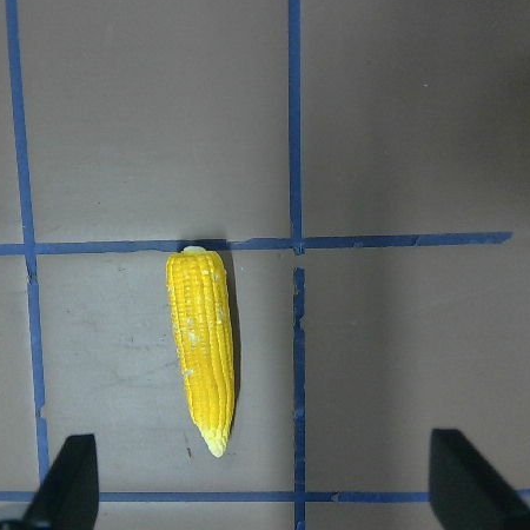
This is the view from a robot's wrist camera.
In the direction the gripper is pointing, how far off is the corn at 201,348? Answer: 287 millimetres
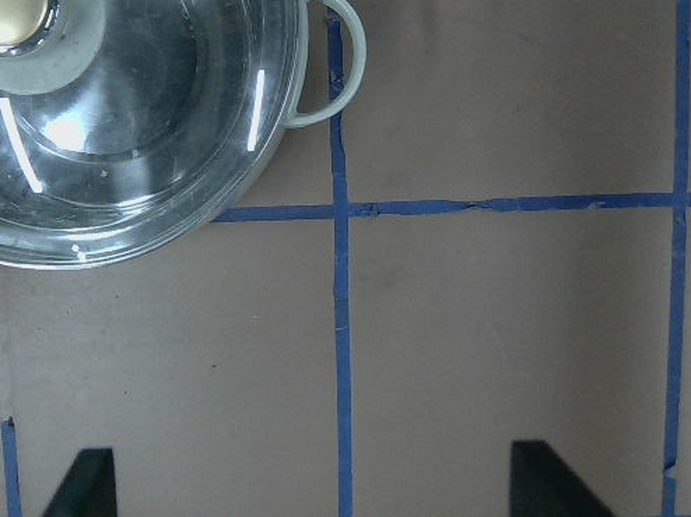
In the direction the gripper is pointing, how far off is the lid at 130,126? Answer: 252 millimetres
